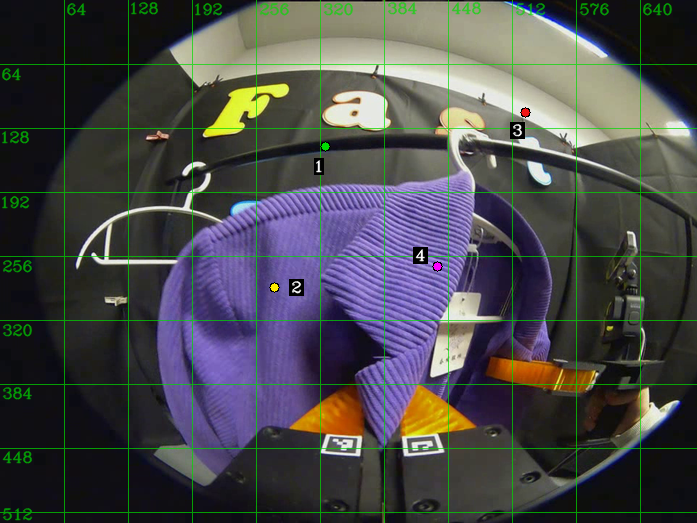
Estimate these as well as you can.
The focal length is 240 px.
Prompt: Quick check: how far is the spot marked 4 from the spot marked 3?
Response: I'd say 58.2 inches.

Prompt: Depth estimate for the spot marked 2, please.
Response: About 4.6 inches from the camera.

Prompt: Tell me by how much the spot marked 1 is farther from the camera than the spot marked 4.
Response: That's about 4.4 inches.

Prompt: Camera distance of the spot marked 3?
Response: I'd say 29.5 inches.

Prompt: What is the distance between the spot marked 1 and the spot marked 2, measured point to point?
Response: About 6.8 inches, straight-line.

